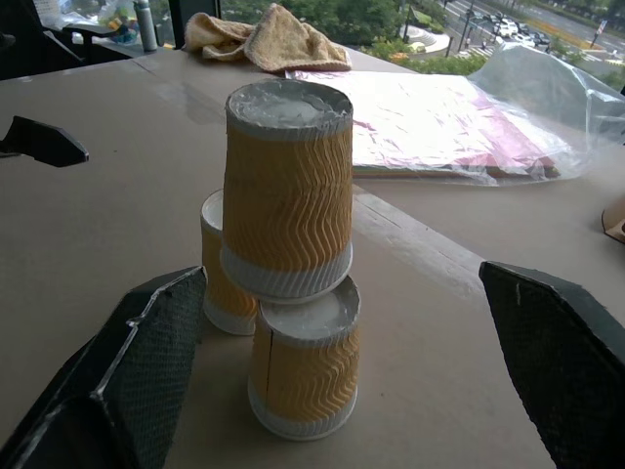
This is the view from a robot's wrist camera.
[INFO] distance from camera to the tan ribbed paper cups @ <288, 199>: 5.8 inches
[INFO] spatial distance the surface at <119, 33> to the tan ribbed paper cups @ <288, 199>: 52.5 inches
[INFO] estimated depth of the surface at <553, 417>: 2.8 inches
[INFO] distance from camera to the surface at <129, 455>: 2.5 inches
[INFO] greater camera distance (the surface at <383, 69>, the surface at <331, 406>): The surface at <383, 69>
